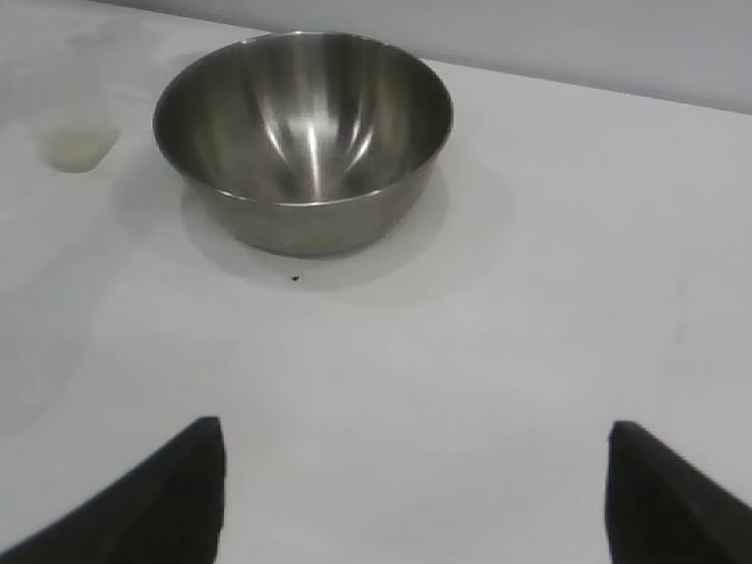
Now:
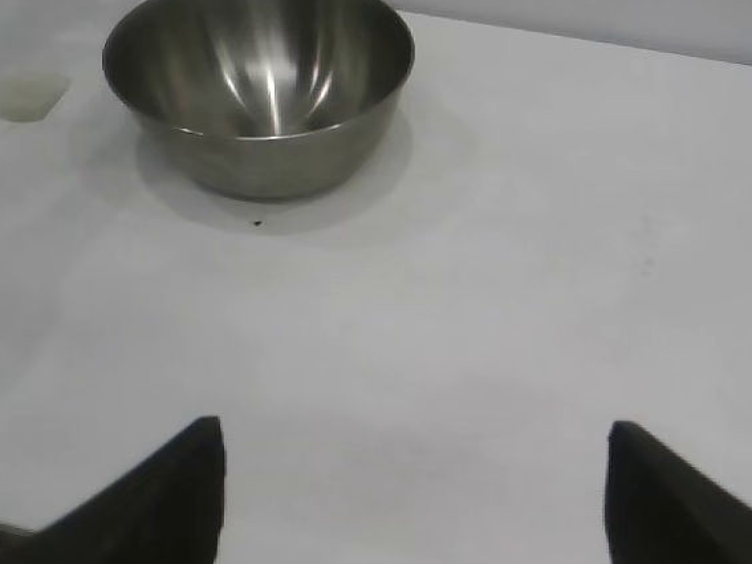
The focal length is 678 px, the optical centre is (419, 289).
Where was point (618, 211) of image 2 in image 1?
[656, 275]
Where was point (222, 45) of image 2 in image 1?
[266, 101]
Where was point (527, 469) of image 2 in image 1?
[558, 548]
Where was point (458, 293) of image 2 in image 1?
[491, 358]
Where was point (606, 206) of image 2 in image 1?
[643, 269]
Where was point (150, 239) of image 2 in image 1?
[190, 294]
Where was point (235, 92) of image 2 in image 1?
[277, 146]
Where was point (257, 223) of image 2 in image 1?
[295, 278]
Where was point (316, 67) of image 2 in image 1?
[357, 124]
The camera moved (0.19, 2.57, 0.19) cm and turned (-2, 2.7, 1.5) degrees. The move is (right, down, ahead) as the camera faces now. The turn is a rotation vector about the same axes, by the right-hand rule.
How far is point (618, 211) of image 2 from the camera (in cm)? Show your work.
In image 1: (656, 275)
Lens distortion: small
Corrected for the turn = (656, 275) rotated by (2, -2.7, -1.5) degrees = (620, 246)
Disparity in y = 246 − 211 = 35 px
Pixels from centre = 246 − 289 = -43 px
Depth = (focal length × move down − pixels from centre × move ahead) ÷ disparity = (678 × 2.57 − (-43) × 0.19) ÷ 35 = (1742.46 − (-8.17)) ÷ 35 = 1750.63 ÷ 35 = 50.0 cm
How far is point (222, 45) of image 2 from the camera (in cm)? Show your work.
In image 1: (266, 101)
Lens distortion: small
Corrected for the turn = (266, 101) rotated by (2, -2.7, -1.5) degrees = (225, 77)
Disparity in y = 77 − 45 = 32 px
Pixels from centre = 77 − 289 = -212 px
Depth = (focal length × move down − pixels from centre × move ahead) ÷ disparity = (678 × 2.57 − (-212) × 0.19) ÷ 32 = (1742.46 − (-40.28)) ÷ 32 = 1782.74 ÷ 32 = 55.7 cm
